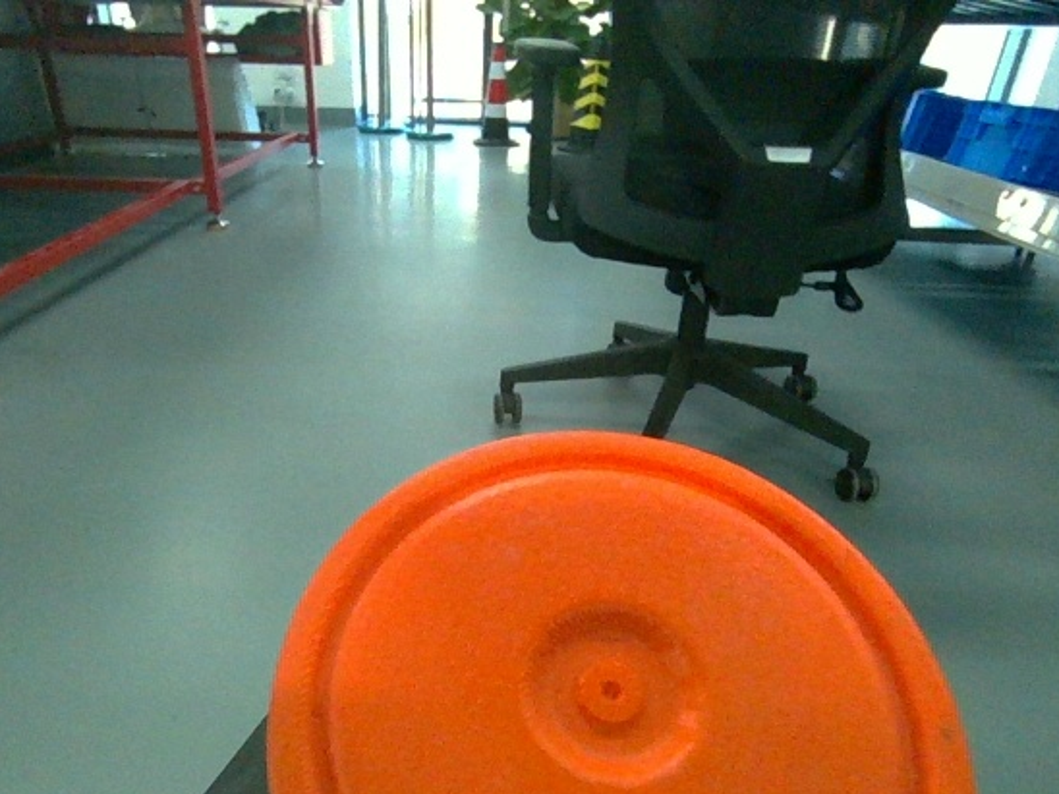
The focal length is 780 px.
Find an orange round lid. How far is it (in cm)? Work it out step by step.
Location: (598, 684)
Edges: (275, 680), (944, 680)
Size in pixels = 944 - 275 = 669 px
Actual size: about 5.5 cm
Depth = focal length * actual size / size in pixels = 780 * 5.5 / 669 = 6.4 cm
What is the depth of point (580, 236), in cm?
114.4
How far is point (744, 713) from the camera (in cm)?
6.3
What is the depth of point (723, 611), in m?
0.06
